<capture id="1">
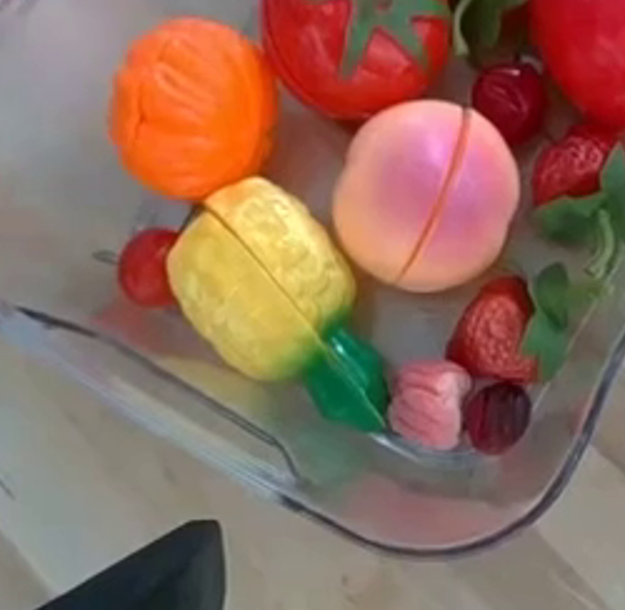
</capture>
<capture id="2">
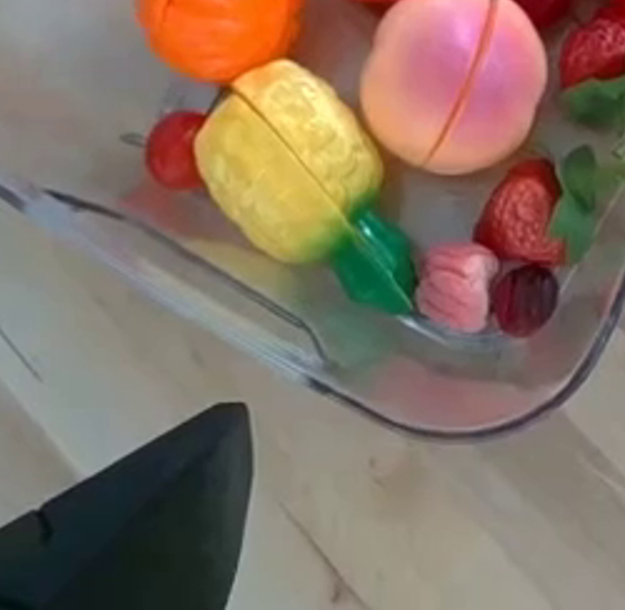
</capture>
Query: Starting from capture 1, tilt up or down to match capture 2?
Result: down
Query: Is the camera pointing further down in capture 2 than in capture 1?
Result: yes
